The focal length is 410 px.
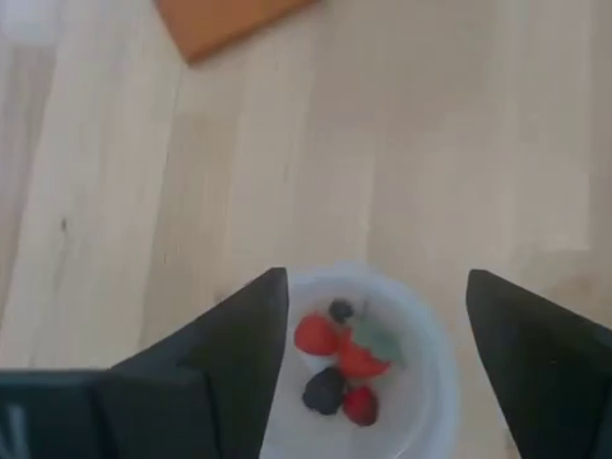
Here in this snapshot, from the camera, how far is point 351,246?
0.265 meters

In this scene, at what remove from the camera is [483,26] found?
277mm

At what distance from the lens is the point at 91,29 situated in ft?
1.010

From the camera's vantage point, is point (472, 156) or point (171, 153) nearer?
point (472, 156)

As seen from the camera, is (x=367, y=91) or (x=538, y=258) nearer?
(x=538, y=258)

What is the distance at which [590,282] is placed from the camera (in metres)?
0.245

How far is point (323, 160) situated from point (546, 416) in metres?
0.224

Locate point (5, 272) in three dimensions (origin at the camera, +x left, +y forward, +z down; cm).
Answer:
(19.8, 28.7, 2.8)

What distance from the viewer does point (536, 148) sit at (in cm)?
26.1

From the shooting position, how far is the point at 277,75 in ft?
0.943

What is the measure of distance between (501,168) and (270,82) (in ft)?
0.543

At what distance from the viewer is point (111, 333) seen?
27.3 cm

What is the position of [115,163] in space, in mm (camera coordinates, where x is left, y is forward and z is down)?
(129, 290, -45)

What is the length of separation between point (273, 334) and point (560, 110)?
26.7 centimetres

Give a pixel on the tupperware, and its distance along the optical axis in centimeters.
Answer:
[366, 370], 21.9 centimeters

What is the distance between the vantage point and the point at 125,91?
0.298m

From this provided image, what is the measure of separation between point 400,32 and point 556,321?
26.0 cm
